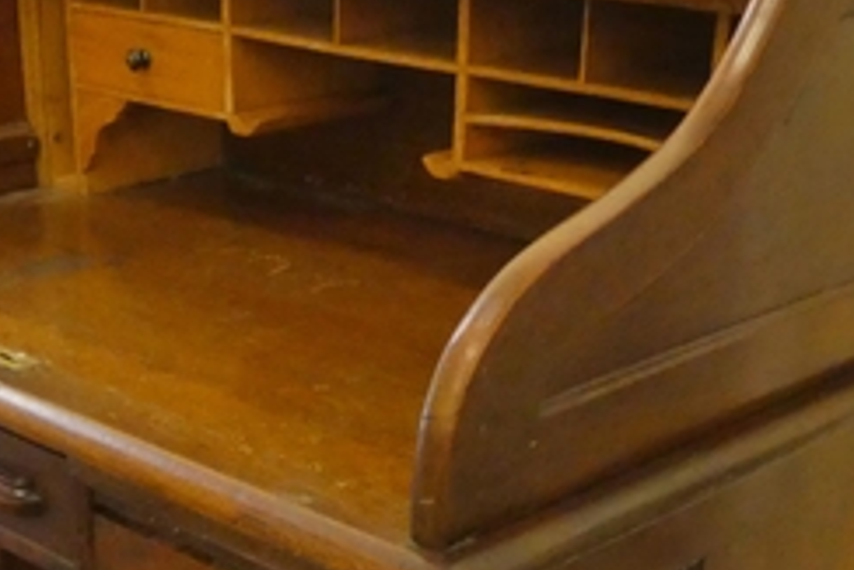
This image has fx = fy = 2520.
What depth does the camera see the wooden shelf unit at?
In this image, the depth of the wooden shelf unit is roughly 203 centimeters.
